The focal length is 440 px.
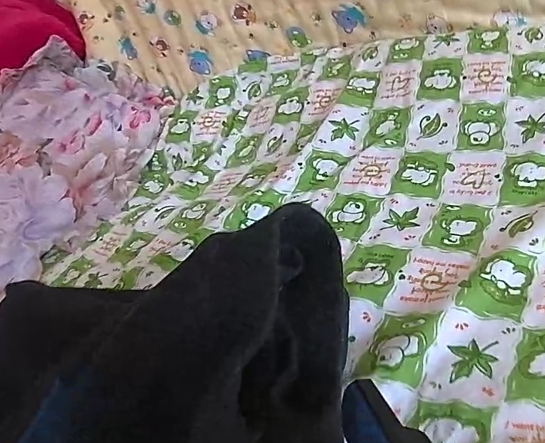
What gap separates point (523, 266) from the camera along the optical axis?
8.62 inches

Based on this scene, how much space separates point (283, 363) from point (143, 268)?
0.227 metres

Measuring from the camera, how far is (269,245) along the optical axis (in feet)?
0.551

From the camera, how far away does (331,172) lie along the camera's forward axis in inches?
13.87

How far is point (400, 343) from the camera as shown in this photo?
21.2 centimetres

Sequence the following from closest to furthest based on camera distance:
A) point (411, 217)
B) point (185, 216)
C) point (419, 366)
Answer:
point (419, 366) < point (411, 217) < point (185, 216)

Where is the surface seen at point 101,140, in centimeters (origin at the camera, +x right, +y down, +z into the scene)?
(-20.6, -10.3, 50.4)

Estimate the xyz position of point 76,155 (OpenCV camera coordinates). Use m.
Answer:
(-0.234, -0.084, 0.492)

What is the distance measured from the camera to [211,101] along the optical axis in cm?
52.2

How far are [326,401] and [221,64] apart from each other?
1.521 feet

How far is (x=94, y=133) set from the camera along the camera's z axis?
505 mm

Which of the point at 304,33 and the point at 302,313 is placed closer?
the point at 302,313

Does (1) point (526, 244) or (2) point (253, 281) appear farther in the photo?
(1) point (526, 244)

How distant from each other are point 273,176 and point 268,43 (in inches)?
8.32

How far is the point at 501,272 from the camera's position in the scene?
220 mm

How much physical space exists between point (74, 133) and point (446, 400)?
49.8 cm

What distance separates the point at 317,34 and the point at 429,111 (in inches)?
7.39

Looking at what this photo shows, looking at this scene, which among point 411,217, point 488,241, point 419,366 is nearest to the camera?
point 419,366

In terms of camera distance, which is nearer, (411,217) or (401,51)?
(411,217)

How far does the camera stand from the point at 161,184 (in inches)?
19.12

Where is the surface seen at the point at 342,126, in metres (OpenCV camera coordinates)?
(0.062, -0.082, 0.373)

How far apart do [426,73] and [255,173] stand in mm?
181

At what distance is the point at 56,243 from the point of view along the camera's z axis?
1.511 feet
